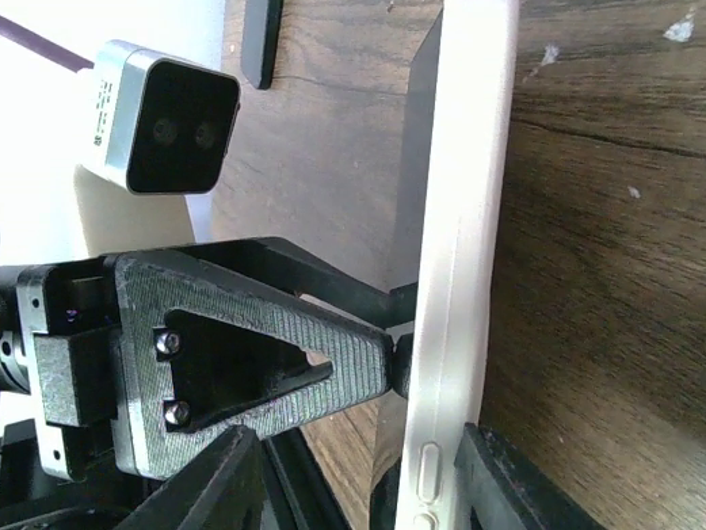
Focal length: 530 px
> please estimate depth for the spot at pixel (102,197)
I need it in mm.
The spot at pixel (102,197) sits about 174 mm away.
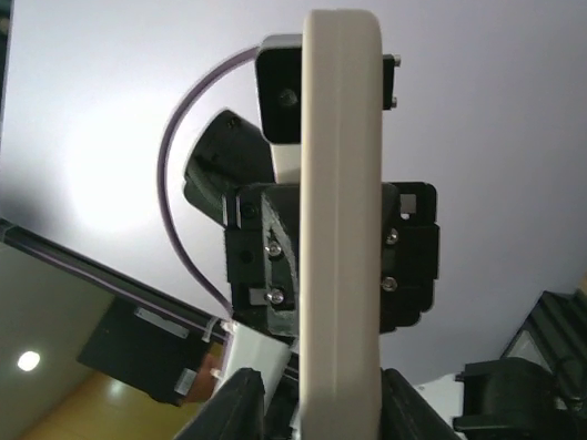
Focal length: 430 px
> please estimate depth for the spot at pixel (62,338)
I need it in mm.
The spot at pixel (62,338) sits about 3380 mm away.
